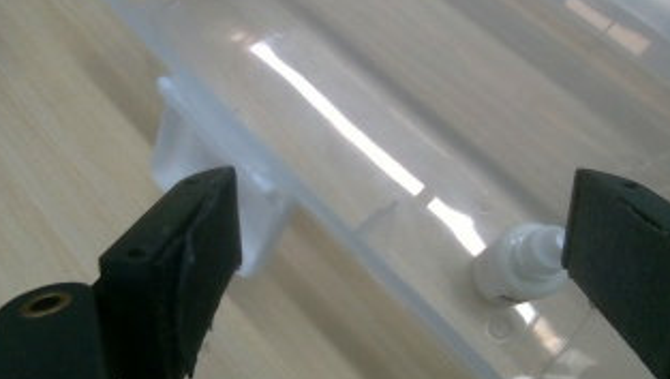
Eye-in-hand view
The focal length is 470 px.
Q1. Distance of the surface at (x=641, y=129) from the lens (centimeters)? Answer in JSON.
A1. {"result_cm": 25.2}

Q2. Distance of the surface at (x=183, y=95) from the lens (centimeters)? Answer in JSON.
A2. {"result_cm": 16.8}

Q3. Distance of the surface at (x=416, y=287) from the lens (centimeters)? Answer in JSON.
A3. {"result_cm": 23.7}

Q4. Distance of the surface at (x=611, y=253) from the lens (centimeters)? Answer in JSON.
A4. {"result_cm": 8.5}

Q5. Distance of the surface at (x=611, y=290) from the lens (centimeters)? Answer in JSON.
A5. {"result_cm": 8.6}

Q6. Distance of the surface at (x=22, y=22) from the lens (centimeters)? Answer in JSON.
A6. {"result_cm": 30.8}

Q7. distance camera the surface at (x=489, y=48)
Measure in centimeters. Answer in JSON.
A7. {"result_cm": 27.5}

Q8. How far would I have to move to get from the surface at (x=611, y=253) to the surface at (x=183, y=95) in a straight line (centimeters)? Answer in JSON.
A8. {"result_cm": 14.2}

